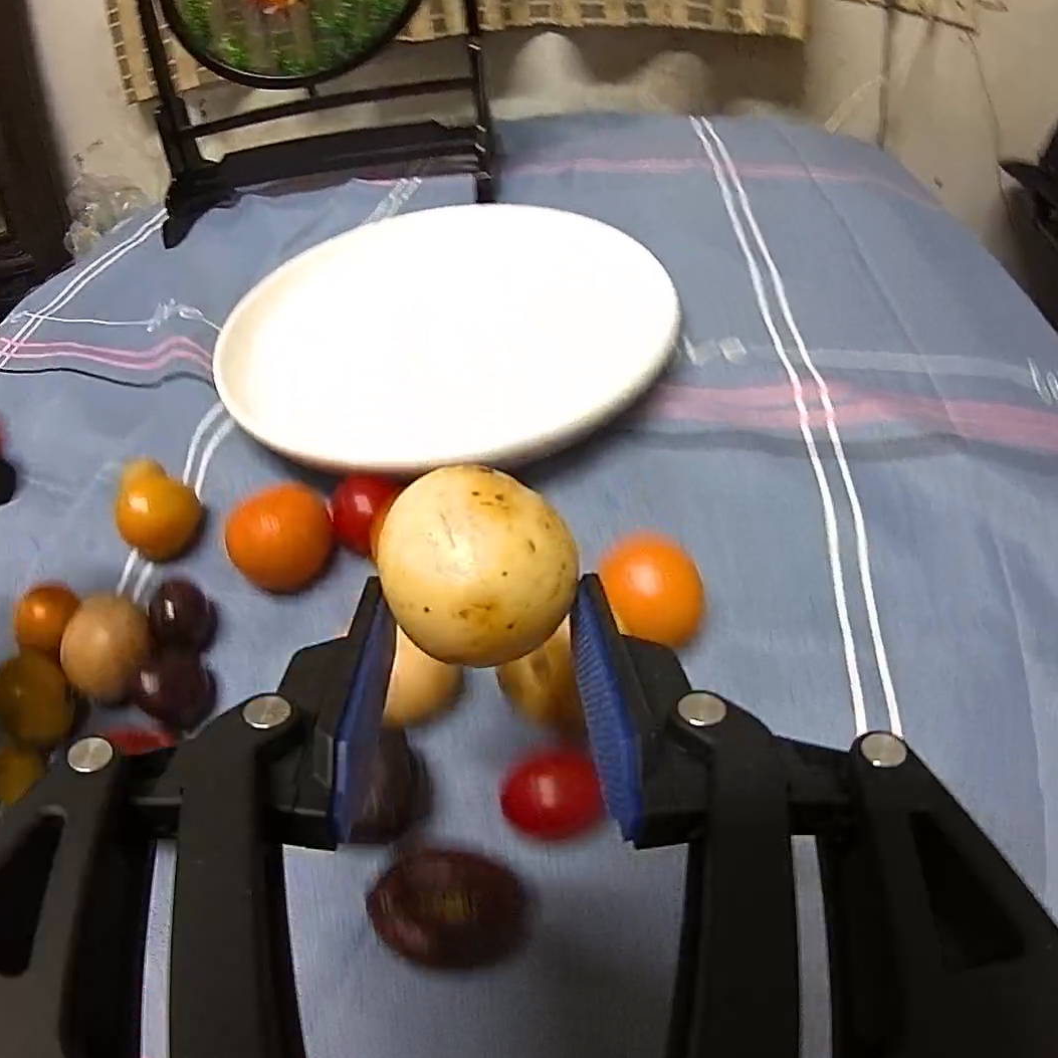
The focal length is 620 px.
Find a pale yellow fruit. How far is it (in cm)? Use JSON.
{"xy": [477, 563], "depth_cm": 10.0}
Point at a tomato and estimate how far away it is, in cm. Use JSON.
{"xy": [552, 793], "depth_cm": 14.8}
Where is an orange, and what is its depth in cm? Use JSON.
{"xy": [650, 590], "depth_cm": 18.8}
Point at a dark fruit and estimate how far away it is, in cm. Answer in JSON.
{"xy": [447, 906], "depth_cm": 13.0}
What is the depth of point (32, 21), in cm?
102.6
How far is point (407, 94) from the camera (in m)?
0.53
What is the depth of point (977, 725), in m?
0.15
